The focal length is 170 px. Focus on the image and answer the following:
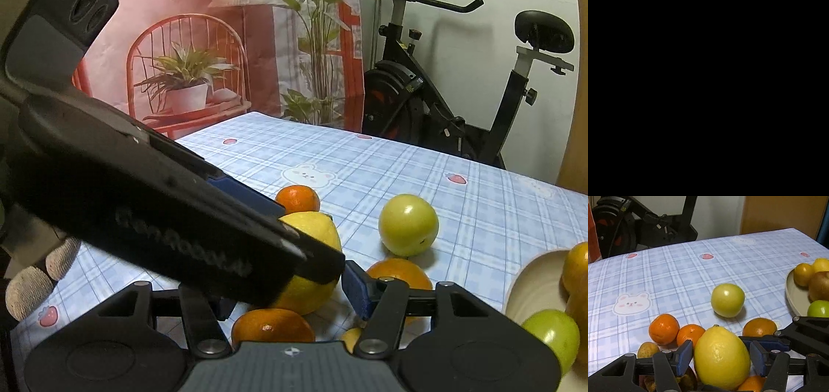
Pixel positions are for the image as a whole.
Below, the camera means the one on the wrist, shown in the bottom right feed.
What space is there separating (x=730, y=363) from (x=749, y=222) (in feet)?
1.83

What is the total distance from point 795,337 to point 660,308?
181 millimetres

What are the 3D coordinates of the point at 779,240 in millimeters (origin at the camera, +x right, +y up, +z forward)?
(199, 154, 438)

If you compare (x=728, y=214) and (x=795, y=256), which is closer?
(x=795, y=256)

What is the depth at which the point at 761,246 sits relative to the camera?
393 mm

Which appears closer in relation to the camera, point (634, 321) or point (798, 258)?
point (634, 321)

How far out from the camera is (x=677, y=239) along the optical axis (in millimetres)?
964

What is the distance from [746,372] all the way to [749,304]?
0.429 feet

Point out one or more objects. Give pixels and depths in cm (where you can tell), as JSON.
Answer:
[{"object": "small yellowish fruit", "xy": [648, 350], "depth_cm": 15.5}, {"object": "exercise bike", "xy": [644, 211]}, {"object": "blue plaid cloth", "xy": [656, 277], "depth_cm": 29.3}, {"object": "green apple", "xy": [728, 299], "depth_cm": 20.2}, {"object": "big yellow lemon", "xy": [721, 358], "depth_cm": 12.4}]

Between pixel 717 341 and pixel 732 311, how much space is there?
3.14 inches

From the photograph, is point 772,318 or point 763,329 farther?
point 772,318

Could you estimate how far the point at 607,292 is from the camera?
26.3 cm

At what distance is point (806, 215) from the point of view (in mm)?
506

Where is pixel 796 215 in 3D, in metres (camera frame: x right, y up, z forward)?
(0.312, 0.292, 0.511)

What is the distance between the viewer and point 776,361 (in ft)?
0.28

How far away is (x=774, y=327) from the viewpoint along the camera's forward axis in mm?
168

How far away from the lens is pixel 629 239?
962 millimetres

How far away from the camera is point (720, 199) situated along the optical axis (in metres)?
1.02
